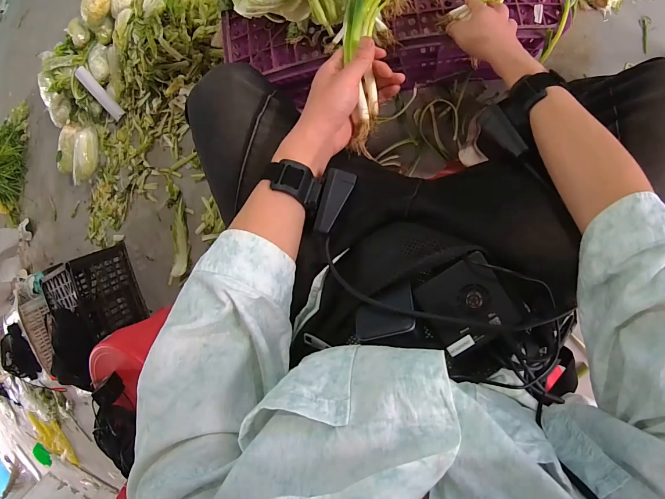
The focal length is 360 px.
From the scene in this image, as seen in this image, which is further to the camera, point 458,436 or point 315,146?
point 315,146

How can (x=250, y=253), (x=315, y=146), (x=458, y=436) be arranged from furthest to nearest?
(x=315, y=146)
(x=250, y=253)
(x=458, y=436)

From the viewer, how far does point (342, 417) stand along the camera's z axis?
204mm

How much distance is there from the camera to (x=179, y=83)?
94.2cm

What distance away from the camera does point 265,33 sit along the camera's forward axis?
20.97 inches

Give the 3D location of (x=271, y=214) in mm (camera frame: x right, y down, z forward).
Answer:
(-62, -35, 352)

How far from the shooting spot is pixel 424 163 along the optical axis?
866 mm

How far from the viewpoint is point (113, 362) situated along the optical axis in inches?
29.19

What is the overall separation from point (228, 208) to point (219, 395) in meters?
0.26

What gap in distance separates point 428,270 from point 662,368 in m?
0.21

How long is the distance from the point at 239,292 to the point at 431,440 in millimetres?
200

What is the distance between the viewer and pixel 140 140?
107.6cm

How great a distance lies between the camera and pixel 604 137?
23.0cm

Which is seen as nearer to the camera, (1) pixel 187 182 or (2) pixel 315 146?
(2) pixel 315 146

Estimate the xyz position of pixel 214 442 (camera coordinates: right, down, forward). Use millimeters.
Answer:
(-94, 137, 226)

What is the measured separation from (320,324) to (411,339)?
99mm

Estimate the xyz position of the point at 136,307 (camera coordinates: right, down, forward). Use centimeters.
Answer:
(-77.5, 21.3, 123.1)

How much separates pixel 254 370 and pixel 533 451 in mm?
248

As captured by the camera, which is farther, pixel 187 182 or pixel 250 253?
pixel 187 182

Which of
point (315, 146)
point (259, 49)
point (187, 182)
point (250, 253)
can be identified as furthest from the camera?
point (187, 182)

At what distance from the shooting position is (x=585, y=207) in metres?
0.25

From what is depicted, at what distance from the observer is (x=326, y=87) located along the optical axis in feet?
1.20

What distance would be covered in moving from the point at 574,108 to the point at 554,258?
0.488ft
